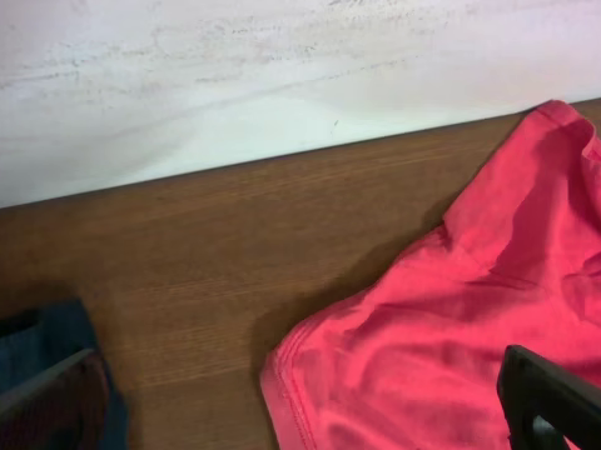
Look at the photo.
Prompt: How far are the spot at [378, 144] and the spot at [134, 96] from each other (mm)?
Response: 184 mm

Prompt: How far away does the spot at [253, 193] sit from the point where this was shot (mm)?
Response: 311 mm

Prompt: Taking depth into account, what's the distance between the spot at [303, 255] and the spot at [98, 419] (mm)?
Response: 213 mm

